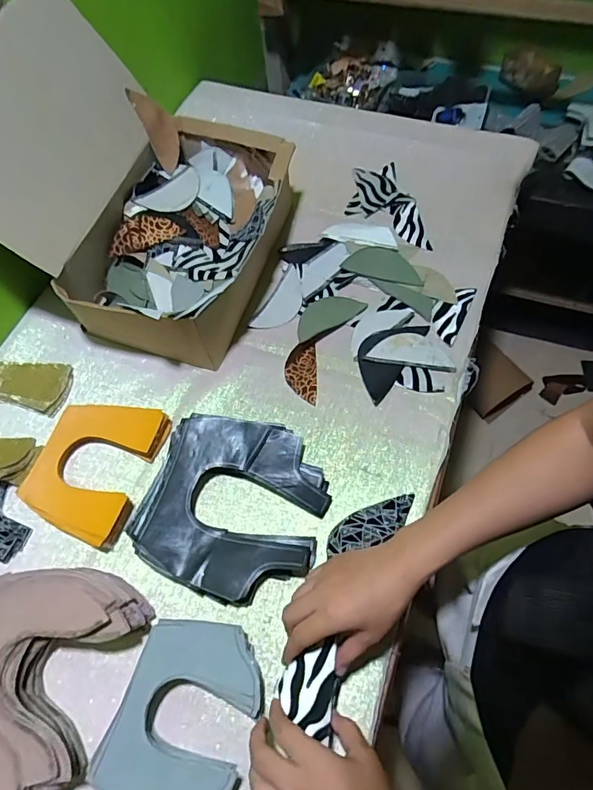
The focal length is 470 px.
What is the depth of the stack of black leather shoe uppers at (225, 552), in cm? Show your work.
Opposite edges: (276, 424), (195, 592)
True span: about 20.5 cm
Apparent span = sqrt((276 - 195)^2 + (592 - 424)^2) = 187 px
Depth = focal length * true span / apparent span = 470 * 20.5 / 187 = 51.5 cm
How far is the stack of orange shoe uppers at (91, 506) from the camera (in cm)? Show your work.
Opposite edges: (157, 408), (88, 545)
True span: about 18.0 cm
Apparent span = sqrt((157 - 88)^2 + (545 - 408)^2) = 153 px
Depth = focal length * true span / apparent span = 470 * 18.0 / 153 = 55.3 cm
